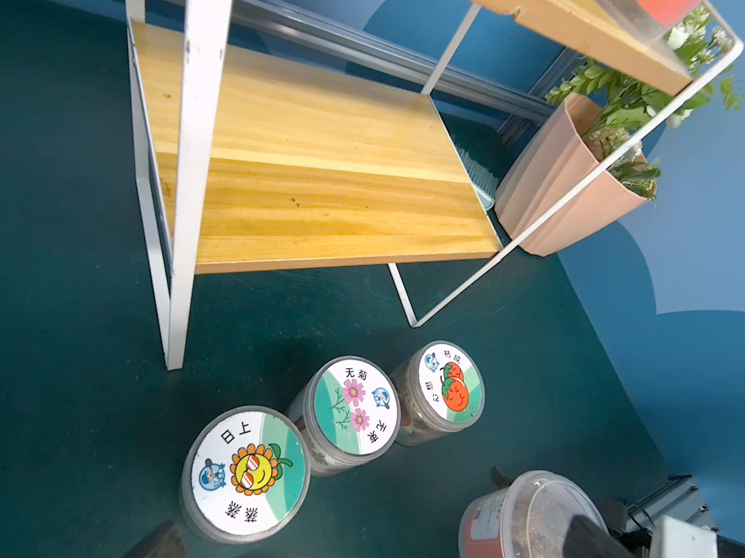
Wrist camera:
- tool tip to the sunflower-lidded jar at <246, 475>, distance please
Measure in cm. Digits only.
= 18.9
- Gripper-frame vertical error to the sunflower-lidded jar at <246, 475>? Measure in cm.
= 12.2 down
